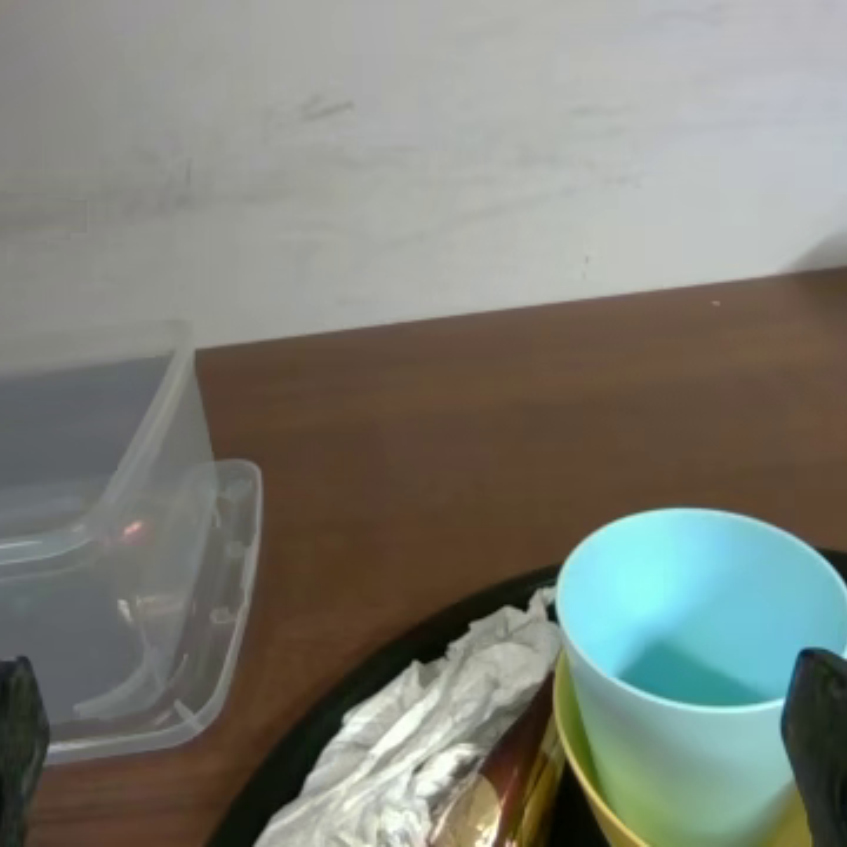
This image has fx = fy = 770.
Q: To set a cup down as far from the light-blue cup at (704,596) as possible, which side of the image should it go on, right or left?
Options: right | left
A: left
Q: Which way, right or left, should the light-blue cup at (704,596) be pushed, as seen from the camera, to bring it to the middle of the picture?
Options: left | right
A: left
